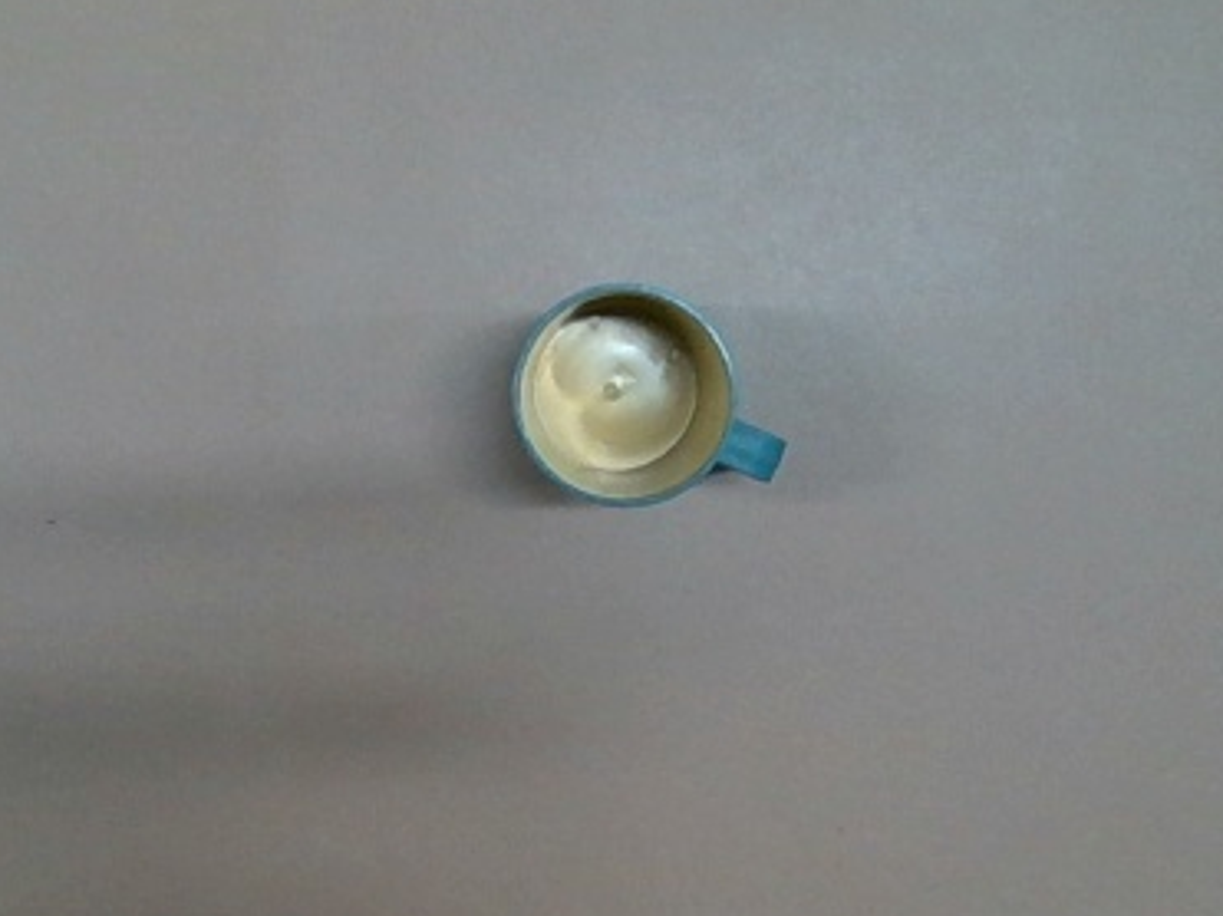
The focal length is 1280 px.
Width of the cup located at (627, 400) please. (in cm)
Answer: 9.3 cm
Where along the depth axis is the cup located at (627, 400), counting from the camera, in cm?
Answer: 56.2 cm
